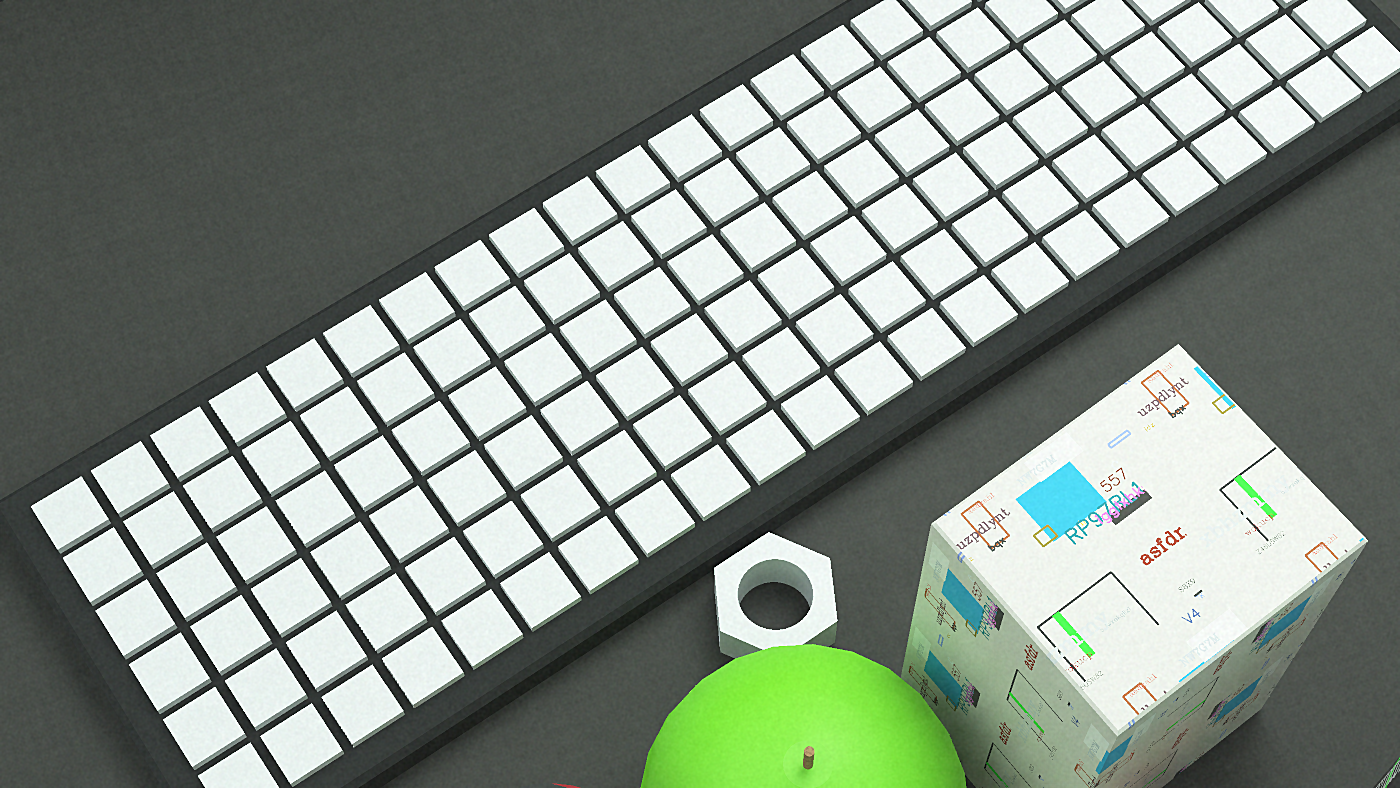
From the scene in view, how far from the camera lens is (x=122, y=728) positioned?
0.638m

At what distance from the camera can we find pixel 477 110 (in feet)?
2.384

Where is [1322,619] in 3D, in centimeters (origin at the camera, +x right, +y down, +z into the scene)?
(17.4, 6.3, 64.9)

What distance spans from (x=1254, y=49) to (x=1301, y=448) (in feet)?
0.422

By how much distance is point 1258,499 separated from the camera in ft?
1.751

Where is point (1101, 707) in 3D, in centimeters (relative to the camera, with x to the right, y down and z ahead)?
(8.8, 6.9, 51.2)

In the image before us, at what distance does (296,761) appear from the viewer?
0.616 metres

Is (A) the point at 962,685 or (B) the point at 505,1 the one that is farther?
(B) the point at 505,1

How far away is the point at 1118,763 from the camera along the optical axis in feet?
1.777

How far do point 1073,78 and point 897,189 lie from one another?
2.73 inches

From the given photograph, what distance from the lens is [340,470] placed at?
0.653 metres

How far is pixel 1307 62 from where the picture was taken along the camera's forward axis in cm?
71.4

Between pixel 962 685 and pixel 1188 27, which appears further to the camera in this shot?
pixel 1188 27

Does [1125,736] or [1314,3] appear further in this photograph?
[1314,3]

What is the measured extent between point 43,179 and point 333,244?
0.094m

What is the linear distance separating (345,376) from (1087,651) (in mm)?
250

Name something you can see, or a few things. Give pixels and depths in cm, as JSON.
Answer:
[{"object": "keyboard", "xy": [661, 362], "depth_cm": 67.1}, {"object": "nut", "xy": [779, 568], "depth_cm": 64.6}]

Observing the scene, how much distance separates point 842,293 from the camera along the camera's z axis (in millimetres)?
680
